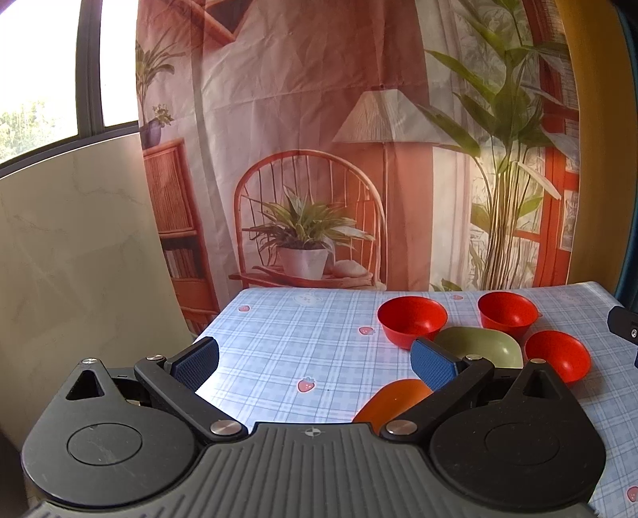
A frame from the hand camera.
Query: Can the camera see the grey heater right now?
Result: no
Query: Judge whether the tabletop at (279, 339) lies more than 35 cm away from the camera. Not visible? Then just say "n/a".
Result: yes
